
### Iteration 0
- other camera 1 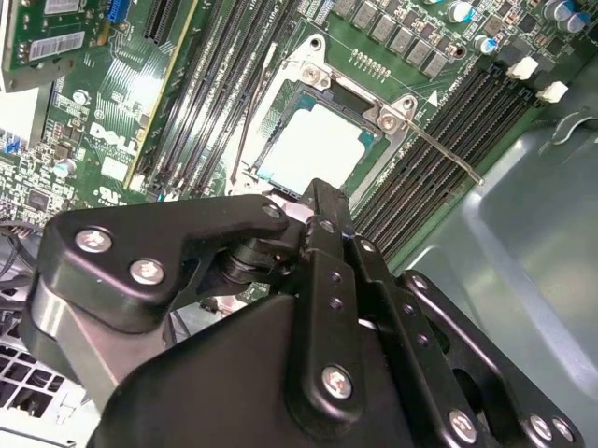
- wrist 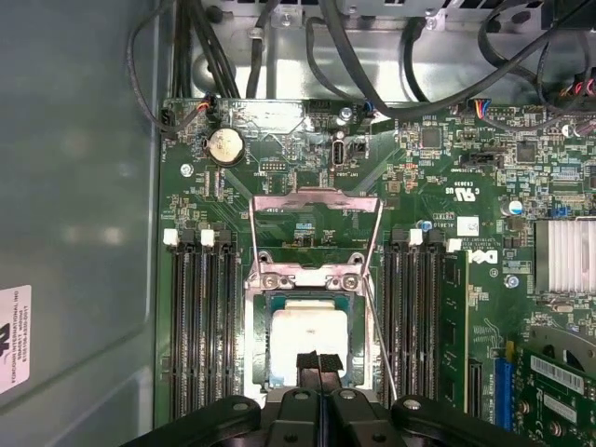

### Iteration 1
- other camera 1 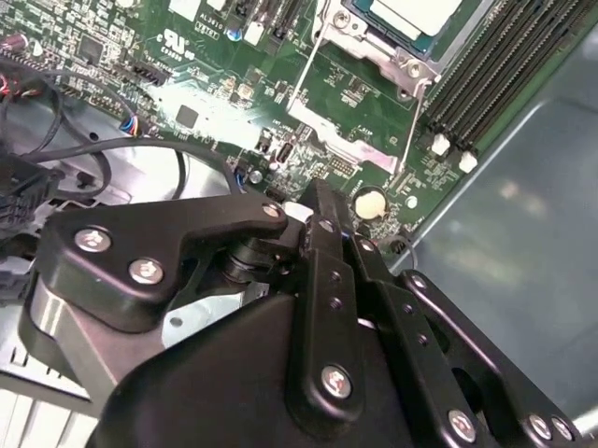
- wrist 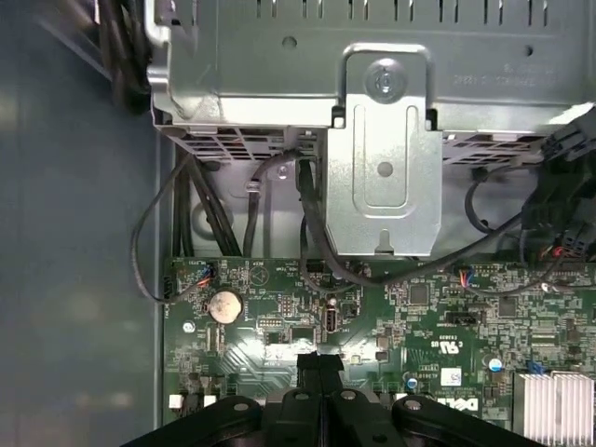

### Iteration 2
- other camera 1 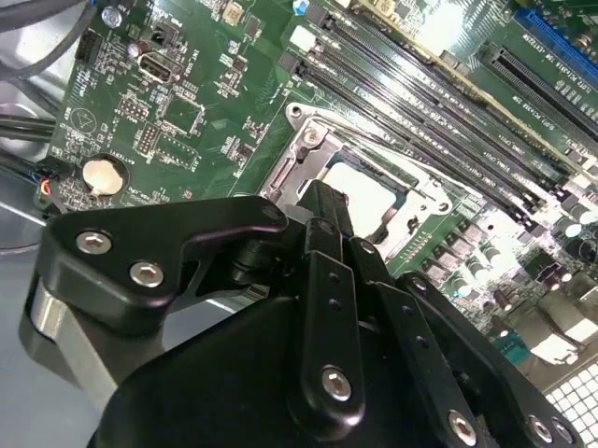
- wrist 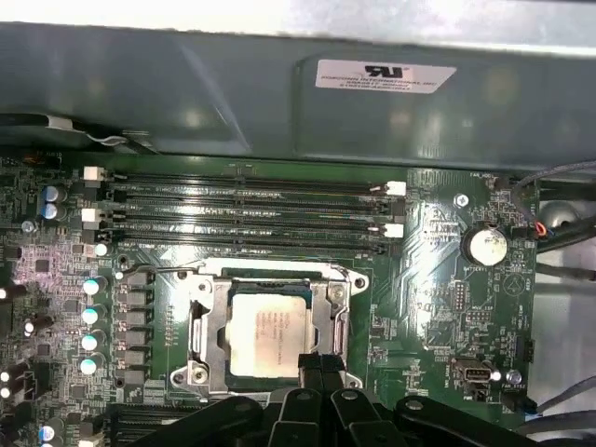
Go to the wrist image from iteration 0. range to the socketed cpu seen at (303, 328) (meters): 0.213
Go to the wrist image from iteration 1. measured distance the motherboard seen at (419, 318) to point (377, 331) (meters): 0.029
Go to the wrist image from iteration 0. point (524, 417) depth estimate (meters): 0.197
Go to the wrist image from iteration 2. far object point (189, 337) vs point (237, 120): point (189, 337)
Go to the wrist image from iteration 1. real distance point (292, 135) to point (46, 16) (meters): 0.102
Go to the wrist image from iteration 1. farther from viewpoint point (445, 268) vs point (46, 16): point (445, 268)
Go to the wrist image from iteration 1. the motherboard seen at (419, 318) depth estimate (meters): 0.239
